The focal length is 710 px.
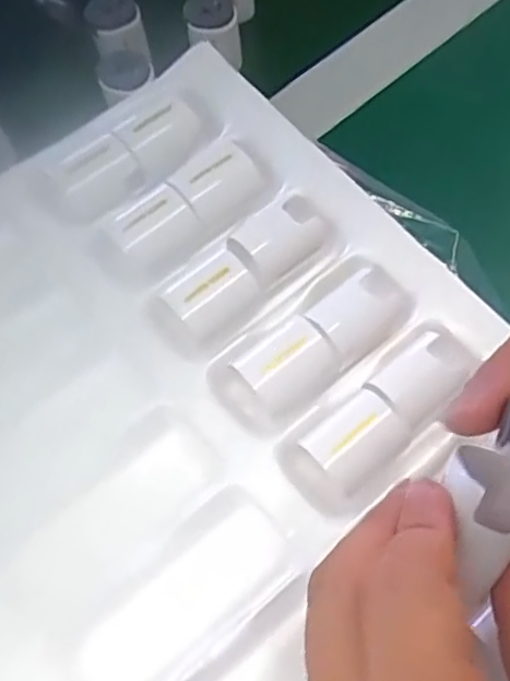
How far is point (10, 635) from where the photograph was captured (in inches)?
10.50

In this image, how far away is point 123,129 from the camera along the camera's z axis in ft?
1.098

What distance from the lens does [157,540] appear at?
0.275 meters

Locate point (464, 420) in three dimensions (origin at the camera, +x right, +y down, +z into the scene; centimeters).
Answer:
(5.7, 2.2, 18.8)

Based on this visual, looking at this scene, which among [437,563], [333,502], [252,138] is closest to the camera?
[437,563]

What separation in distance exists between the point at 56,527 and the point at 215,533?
6.3 centimetres

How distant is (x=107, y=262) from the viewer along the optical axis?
310mm

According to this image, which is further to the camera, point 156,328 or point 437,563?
point 156,328

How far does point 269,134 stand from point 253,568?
0.198 m

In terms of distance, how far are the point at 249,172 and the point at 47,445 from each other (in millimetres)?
149

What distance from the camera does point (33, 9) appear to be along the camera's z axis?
45.79 inches

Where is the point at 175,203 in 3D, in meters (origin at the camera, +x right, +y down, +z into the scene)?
(-0.035, -0.060, 0.317)

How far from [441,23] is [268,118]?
0.725ft

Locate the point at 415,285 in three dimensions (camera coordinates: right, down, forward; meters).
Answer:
(0.071, -0.024, 0.308)

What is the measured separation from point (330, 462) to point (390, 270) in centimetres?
9.3

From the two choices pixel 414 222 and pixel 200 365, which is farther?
pixel 414 222

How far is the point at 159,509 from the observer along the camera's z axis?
0.913ft

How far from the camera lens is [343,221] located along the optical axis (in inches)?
12.64

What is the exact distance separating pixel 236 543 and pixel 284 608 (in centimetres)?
3.0

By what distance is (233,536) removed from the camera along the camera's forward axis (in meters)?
0.270

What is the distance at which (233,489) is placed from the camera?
27.5 cm

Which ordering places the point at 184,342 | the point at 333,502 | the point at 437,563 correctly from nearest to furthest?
the point at 437,563 → the point at 333,502 → the point at 184,342

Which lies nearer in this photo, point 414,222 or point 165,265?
point 165,265
